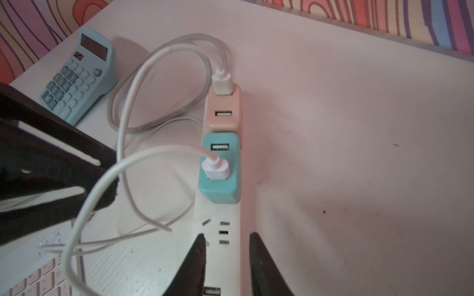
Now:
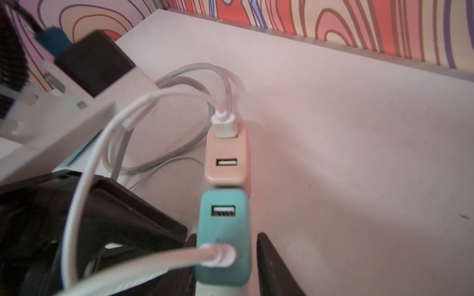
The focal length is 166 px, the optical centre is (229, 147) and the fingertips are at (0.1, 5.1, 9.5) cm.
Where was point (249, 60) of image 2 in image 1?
[241, 30]
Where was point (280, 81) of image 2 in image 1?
[268, 49]
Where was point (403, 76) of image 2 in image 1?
[371, 46]
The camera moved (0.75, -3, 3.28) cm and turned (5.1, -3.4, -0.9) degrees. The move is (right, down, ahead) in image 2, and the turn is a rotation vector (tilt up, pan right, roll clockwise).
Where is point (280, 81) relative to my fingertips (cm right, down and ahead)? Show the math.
Match in image 1: (268, 49)
Lens distortion: small, but non-square pixels can throw off triangulation
Estimated depth ≈ 21.8 cm
Right of the camera ≈ 6.7 cm
Down from the camera ≈ -8.2 cm
From the fingertips = (right, down, depth) − fingertips = (6.7, -8.2, 21.8) − (0.1, 5.1, 9.5) = (6.6, -13.3, 12.3) cm
Between the fingers? no
